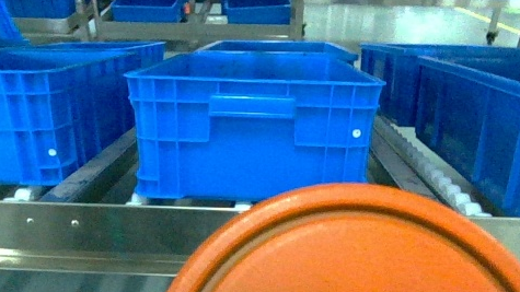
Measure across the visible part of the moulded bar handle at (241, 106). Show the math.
Actual size: about 10.3 cm
Edge pixels: (209, 105), (294, 108)
Size in pixels = sqrt((294 - 209)^2 + (108 - 105)^2) = 85 px
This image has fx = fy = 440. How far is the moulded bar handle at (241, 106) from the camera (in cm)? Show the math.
Depth = focal length * actual size / size in pixels = 440 * 10.3 / 85 = 53.3 cm
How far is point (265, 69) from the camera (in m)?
0.933
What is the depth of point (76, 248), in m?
0.570
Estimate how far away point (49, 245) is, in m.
0.570
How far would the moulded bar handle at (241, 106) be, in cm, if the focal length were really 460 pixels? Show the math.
Depth = focal length * actual size / size in pixels = 460 * 10.3 / 85 = 55.7 cm
